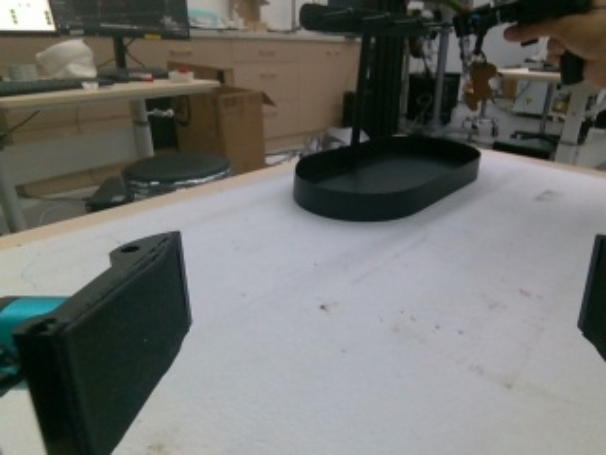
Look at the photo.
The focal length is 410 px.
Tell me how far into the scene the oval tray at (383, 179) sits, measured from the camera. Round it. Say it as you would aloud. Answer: fifty-two centimetres
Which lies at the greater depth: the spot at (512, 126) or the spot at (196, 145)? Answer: the spot at (512, 126)
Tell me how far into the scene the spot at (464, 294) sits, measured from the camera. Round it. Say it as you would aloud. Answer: twenty-eight centimetres
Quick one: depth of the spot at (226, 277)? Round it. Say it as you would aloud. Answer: thirty-one centimetres
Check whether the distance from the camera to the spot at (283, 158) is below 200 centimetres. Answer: no
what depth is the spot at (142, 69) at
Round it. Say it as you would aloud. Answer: one hundred eighty centimetres
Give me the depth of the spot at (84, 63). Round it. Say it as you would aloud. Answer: one hundred sixty-two centimetres
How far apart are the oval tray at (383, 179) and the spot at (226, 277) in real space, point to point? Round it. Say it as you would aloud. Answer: twenty-eight centimetres
